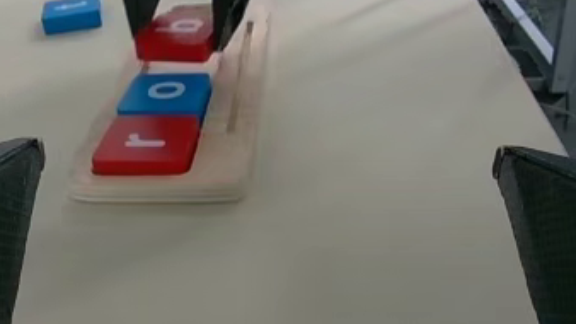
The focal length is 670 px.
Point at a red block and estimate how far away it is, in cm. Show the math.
Location: (142, 145)
Edge pixels: (99, 146), (196, 146)
Span in the image = 196 - 99 = 97 px
True span ~ 3.7 cm
Depth = focal length * true span / span in the image = 670 * 3.7 / 97 = 25.6 cm
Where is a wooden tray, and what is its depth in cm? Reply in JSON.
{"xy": [217, 179], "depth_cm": 23.0}
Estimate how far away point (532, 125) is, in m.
0.253
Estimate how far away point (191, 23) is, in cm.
28.5
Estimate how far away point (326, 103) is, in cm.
27.8
